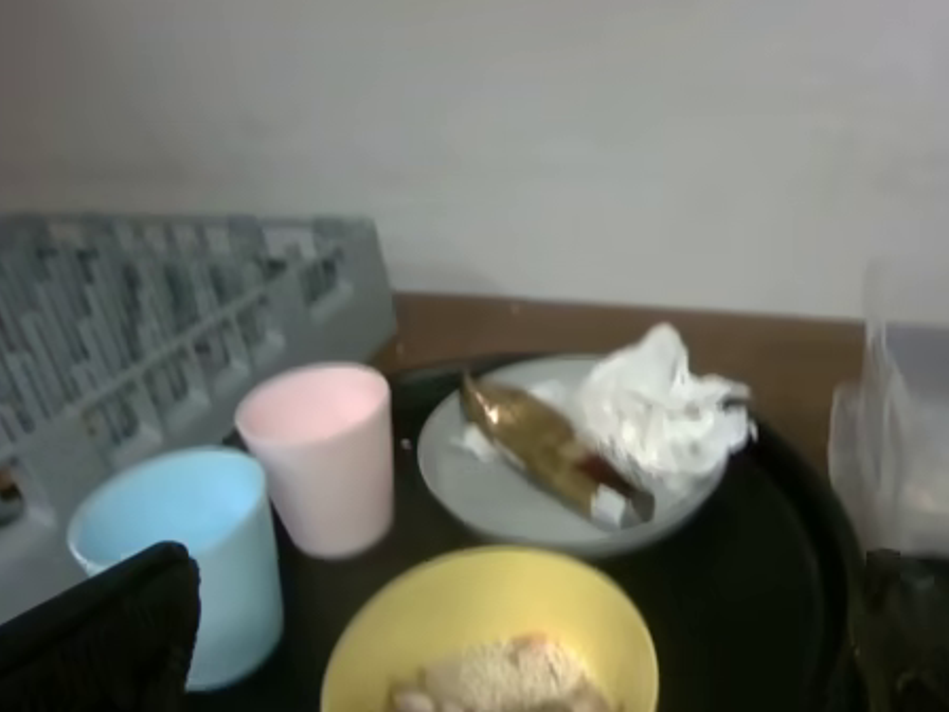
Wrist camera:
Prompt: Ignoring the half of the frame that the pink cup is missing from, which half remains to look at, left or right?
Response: left

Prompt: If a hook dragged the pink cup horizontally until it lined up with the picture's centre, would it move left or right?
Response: right

